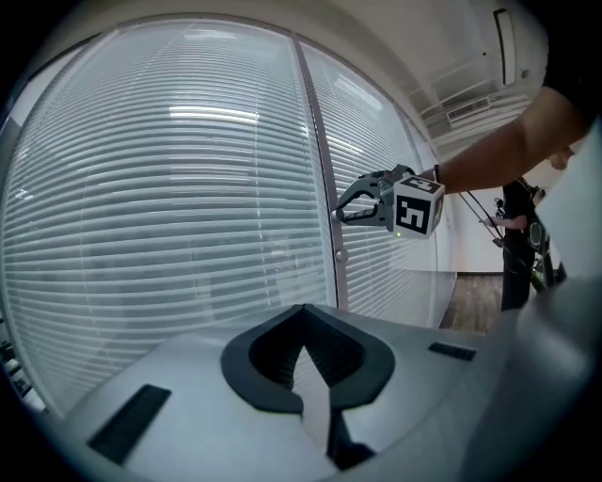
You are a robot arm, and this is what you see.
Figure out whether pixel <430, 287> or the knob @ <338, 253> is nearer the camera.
The knob @ <338, 253>

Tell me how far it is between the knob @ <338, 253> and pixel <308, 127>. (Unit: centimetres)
About 34.9cm

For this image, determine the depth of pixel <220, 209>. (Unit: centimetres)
About 22.6cm

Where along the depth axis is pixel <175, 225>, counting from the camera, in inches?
About 7.3in

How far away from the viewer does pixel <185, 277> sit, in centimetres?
About 18.7cm

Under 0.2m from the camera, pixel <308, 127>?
No

